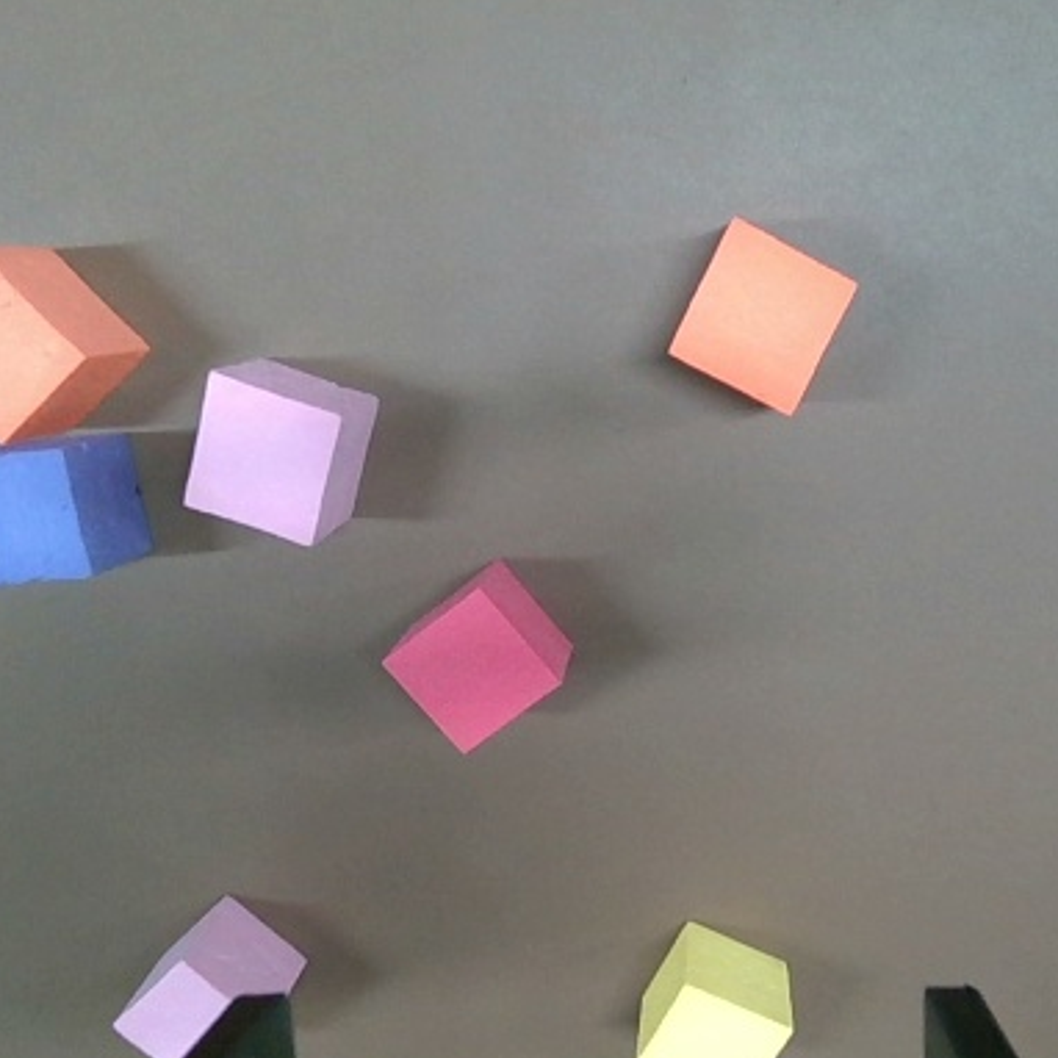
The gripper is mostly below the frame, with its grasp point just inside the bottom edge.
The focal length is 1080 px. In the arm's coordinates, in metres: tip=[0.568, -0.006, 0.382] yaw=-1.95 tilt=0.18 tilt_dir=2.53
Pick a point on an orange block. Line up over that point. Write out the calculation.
Orange block: pixel (6, 333)
Spot straight below the gripper: (684, 512)
Error right in the image ≈ -0.288 m
Error up in the image ≈ 0.092 m
Image right, in the arm's axes = (cos(yaw), sin(yaw)) = (cos(-1.95), sin(-1.95)) = (-0.370, -0.929)
Image up, in the arm's axes = (-sin(yaw), cos(yaw)) = (0.929, -0.370)
Move = error right × image right + error up × image up = -0.288 × (-0.370, -0.929) + 0.092 × (0.929, -0.370) = (0.192, 0.234) m
New position = tip + move = (0.568, -0.006) + (0.192, 0.234) = (0.760, 0.228) m
Distance to move = √(0.192² + 0.234²) = 0.303 m
Already lined up (within 0.02 m)? 0.303 ≥ 0.02, so no
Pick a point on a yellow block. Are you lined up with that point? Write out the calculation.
Yellow block: pixel (715, 1012)
Spot straight below the gripper: (684, 512)
Error right in the image ≈ 0.015 m
Error up in the image ≈ -0.256 m
Image right, in the arm's axes = (cos(yaw), sin(yaw)) = (cos(-1.95), sin(-1.95)) = (-0.370, -0.929)
Image up, in the arm's axes = (-sin(yaw), cos(yaw)) = (0.929, -0.370)
Move = error right × image right + error up × image up = 0.015 × (-0.370, -0.929) + (-0.256) × (0.929, -0.370) = (-0.243, 0.081) m
New position = tip + move = (0.568, -0.006) + (-0.243, 0.081) = (0.325, 0.075) m
Distance to move = √((-0.243)² + 0.081²) = 0.256 m
Lined up (within 0.02 m)? 0.256 ≥ 0.02, so no
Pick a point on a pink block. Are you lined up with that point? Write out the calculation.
Pink block: pixel (488, 652)
Spot straight below the gripper: (684, 512)
Error right in the image ≈ -0.088 m
Error up in the image ≈ -0.052 m
Image right, in the arm's axes = (cos(yaw), sin(yaw)) = (cos(-1.95), sin(-1.95)) = (-0.370, -0.929)
Image up, in the arm's axes = (-sin(yaw), cos(yaw)) = (0.929, -0.370)
Move = error right × image right + error up × image up = -0.088 × (-0.370, -0.929) + (-0.052) × (0.929, -0.370) = (-0.016, 0.101) m
New position = tip + move = (0.568, -0.006) + (-0.016, 0.101) = (0.552, 0.095) m
Distance to move = √((-0.016)² + 0.101²) = 0.102 m
Lined up (within 0.02 m)? 0.102 ≥ 0.02, so no
